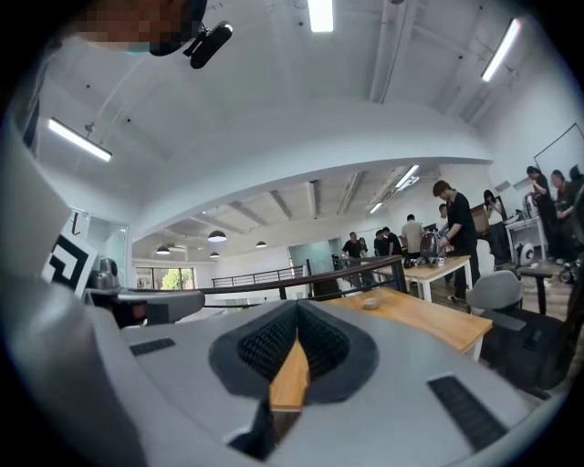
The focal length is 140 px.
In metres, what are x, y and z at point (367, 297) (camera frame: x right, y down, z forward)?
(0.570, 0.548, 0.991)

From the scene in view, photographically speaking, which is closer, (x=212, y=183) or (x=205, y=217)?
(x=212, y=183)

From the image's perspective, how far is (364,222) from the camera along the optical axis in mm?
6389

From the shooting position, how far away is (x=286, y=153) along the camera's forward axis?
5.425ft

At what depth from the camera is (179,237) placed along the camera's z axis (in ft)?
16.415

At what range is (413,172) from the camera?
2.956 metres

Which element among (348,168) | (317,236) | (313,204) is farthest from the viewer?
(317,236)

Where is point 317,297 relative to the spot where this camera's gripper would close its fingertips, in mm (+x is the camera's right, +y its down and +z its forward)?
(204, 629, 1205)

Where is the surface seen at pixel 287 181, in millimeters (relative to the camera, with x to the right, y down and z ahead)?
(-123, -622, 1635)

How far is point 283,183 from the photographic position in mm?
1673

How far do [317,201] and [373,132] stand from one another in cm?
429.4

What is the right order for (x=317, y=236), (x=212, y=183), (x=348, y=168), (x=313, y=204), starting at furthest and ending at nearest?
1. (x=317, y=236)
2. (x=313, y=204)
3. (x=212, y=183)
4. (x=348, y=168)

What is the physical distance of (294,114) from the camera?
180.6 cm

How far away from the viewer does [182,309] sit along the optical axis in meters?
0.107

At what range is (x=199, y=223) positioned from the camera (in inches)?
194.73

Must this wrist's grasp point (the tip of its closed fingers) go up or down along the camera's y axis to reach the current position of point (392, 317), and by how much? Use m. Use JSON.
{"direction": "down", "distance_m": 0.408}

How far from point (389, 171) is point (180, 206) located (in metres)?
5.560

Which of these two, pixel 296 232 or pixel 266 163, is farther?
pixel 296 232

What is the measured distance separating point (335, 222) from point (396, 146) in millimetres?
5483

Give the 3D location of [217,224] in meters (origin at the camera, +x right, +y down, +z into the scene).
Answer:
(-3.419, -0.272, 5.348)

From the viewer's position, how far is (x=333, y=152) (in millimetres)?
1553

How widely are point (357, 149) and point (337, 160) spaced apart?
1.132ft

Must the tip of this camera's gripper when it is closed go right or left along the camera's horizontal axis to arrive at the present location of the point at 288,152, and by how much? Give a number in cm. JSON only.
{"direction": "left", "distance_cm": 11.2}

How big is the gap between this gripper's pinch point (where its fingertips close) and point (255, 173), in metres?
1.815

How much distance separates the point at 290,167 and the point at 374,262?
4.763ft

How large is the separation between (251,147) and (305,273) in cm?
531.6

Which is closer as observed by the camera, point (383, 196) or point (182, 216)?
point (182, 216)
